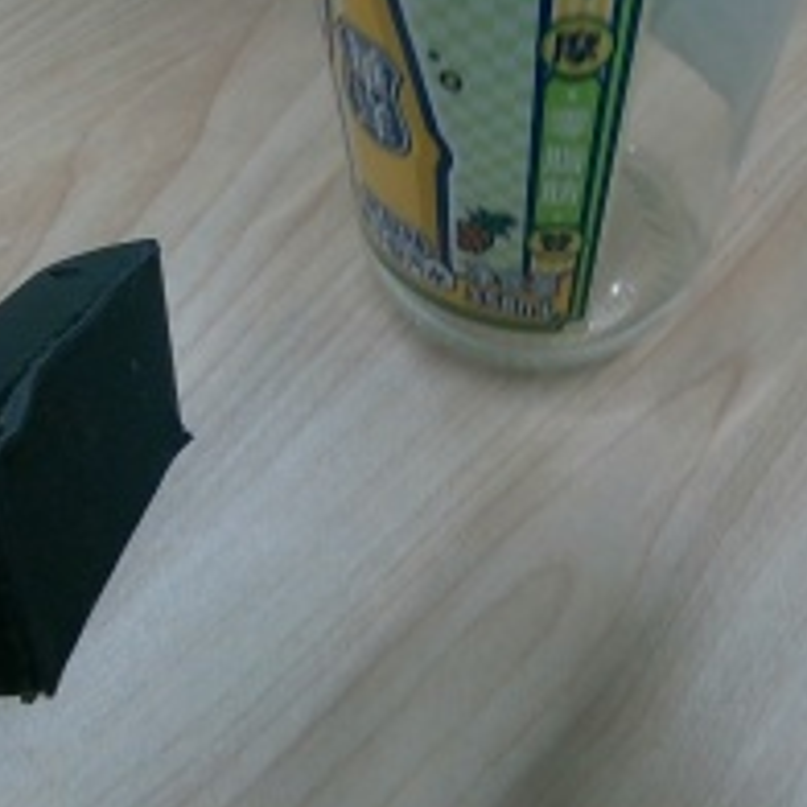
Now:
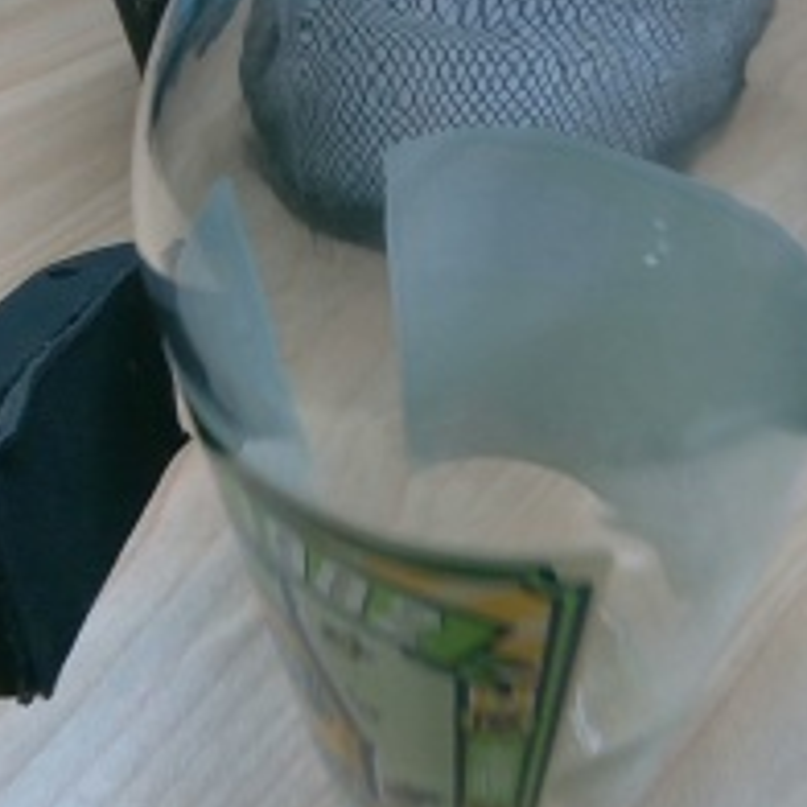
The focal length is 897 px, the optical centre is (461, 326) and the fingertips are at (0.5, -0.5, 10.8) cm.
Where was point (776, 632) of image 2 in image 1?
[803, 192]
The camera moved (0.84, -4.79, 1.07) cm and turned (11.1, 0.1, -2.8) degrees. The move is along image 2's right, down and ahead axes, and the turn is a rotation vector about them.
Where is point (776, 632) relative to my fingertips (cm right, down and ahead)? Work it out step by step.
Same point in image 1: (803, 192)
Lens distortion: small
Corrected for the turn = (803, 192) rotated by (-11.1, -0.1, 2.8) degrees = (800, 383)
Disparity in y = 383 - 632 = -249 px
Pixels from centre = 383 - 326 = 57 px
Depth = (focal length * move down - pixels from centre * move ahead) / disparity = (897 * (-4.79) - 57 * 1.07) / (-249) = (-4296.63 - 60.99) / (-249) = -4357.62 / (-249) = 17.5 cm
Right of the camera = (x - centre x) * depth / focal length = (776 - 461) * 17.5 / 897 = 6.1 cm
Down from the camera = (y - centre y) * depth / focal length = (632 - 326) * 17.5 / 897 = 6.0 cm
Offset = (right, down, depth) - fingertips = (6.1, 6.0, 17.5) - (0.5, -0.5, 10.8) = (5.6, 6.5, 6.7) cm
If I closed now, would that point be between the fingertips? no
